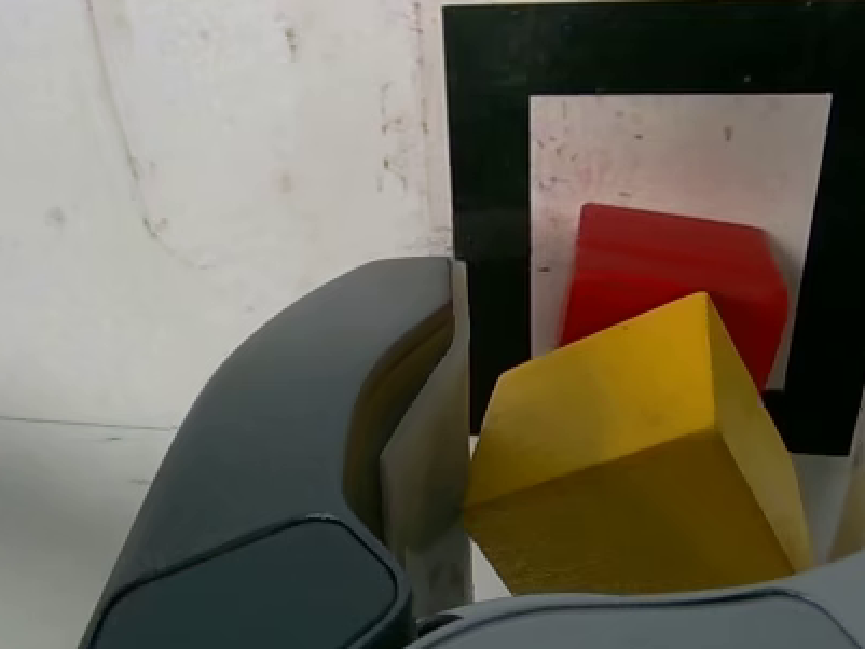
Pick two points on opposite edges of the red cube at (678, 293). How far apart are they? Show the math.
True size ≈ 4.0 cm
Edges: (573, 272), (787, 315)
Size in the image = √((787 - 573)² + (315 - 272)²) = 218 px
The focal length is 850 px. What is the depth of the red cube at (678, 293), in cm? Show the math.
Depth = focal length × true size / size in the image = 850 × 4.0 / 218 = 15.6 cm
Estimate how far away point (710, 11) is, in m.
0.16
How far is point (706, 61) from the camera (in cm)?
16.7
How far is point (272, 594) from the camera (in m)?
0.07
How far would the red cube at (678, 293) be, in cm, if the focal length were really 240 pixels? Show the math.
Depth = focal length × true size / size in the image = 240 × 4.0 / 218 = 4.4 cm
